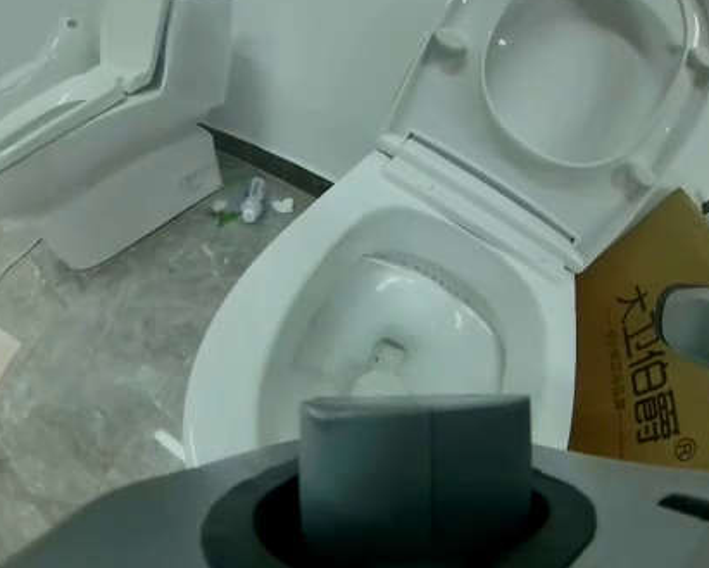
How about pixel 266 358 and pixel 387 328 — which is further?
pixel 387 328

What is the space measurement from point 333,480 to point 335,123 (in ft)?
2.827

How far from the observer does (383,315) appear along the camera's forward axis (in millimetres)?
443

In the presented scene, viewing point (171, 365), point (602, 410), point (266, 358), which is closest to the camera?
point (266, 358)

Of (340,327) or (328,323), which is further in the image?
(340,327)

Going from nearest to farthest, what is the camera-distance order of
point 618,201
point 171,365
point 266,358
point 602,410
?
point 266,358
point 618,201
point 602,410
point 171,365

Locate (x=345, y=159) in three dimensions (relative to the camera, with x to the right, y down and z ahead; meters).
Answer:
(-0.034, -0.396, 0.799)

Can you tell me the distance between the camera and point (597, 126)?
247mm

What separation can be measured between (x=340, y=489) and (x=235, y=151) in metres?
1.193

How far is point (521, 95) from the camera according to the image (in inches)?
11.19

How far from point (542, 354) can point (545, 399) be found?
5.8cm

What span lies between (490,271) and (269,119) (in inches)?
34.60

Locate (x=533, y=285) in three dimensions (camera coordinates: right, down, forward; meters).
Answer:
(0.239, -0.001, 0.300)

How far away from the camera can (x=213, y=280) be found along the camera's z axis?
2.224 ft

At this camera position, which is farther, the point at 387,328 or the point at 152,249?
the point at 152,249

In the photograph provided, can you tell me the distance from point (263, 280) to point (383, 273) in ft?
0.794

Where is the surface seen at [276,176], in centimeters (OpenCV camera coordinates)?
(-30.2, -41.0, 96.9)

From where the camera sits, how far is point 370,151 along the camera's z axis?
739 millimetres

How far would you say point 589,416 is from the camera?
0.345 metres

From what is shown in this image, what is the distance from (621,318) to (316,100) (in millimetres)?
980

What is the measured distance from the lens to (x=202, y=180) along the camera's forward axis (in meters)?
0.813

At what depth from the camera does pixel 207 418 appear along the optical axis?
145 mm

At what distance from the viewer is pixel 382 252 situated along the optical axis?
15.20 inches
